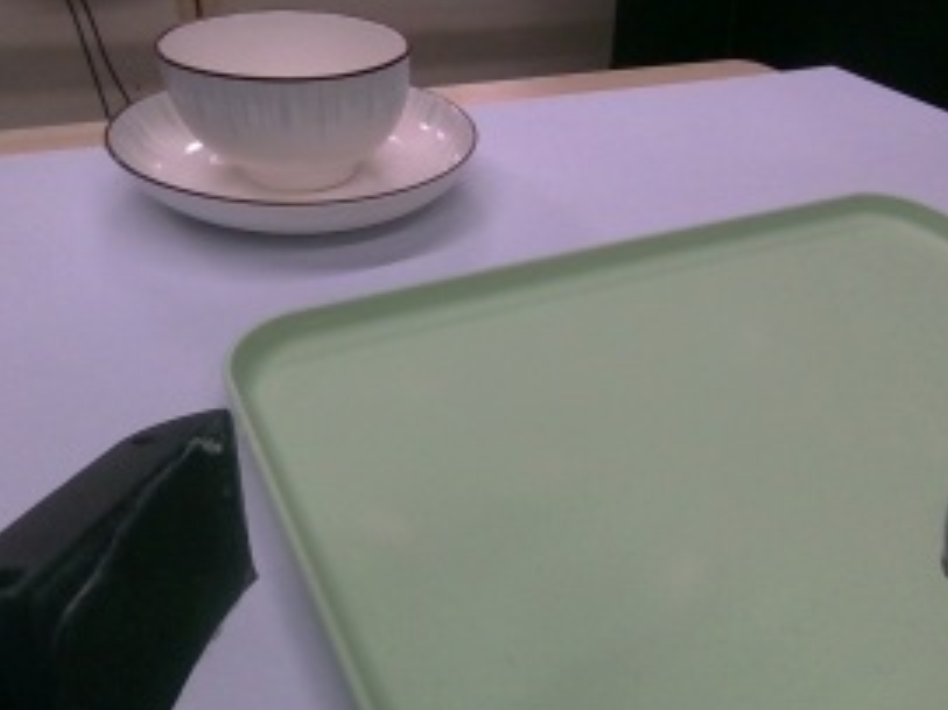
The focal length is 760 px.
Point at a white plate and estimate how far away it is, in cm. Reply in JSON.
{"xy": [243, 204], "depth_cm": 32.4}
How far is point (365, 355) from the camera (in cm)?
28.9
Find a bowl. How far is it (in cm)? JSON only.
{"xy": [288, 82], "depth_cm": 31.8}
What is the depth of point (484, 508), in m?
0.236
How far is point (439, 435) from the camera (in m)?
0.259
